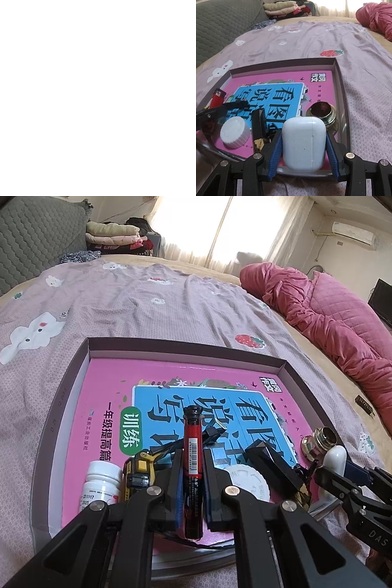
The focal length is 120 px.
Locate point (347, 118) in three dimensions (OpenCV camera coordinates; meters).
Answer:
(0.061, 0.024, 0.121)

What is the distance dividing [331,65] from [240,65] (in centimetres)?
33.6

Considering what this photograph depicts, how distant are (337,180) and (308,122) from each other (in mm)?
59

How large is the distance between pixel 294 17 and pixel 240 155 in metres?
1.921

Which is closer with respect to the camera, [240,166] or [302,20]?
[240,166]

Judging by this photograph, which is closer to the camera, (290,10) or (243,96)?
(243,96)

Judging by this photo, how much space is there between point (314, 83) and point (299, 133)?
14.2 centimetres

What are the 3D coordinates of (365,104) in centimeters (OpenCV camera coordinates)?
(11.5, 1.0, 16.3)

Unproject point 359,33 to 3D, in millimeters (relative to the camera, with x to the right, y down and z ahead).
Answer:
(313, -328, 442)

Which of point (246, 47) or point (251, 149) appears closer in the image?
point (251, 149)

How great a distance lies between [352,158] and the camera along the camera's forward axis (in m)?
0.067

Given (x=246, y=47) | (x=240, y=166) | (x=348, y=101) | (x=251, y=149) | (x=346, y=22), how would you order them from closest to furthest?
(x=240, y=166), (x=251, y=149), (x=348, y=101), (x=246, y=47), (x=346, y=22)

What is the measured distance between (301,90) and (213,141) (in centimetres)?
19.4

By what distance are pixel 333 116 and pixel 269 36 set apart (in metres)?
0.640

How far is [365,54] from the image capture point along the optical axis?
0.300m

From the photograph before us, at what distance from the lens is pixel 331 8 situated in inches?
76.42

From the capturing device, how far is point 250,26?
1.147m

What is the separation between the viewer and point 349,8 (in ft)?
5.795

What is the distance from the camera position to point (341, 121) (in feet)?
0.465

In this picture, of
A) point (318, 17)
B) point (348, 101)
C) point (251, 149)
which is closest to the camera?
point (251, 149)

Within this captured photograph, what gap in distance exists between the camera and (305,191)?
0.098m

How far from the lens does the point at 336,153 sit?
0.251 feet

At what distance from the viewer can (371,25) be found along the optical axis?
21.61 inches
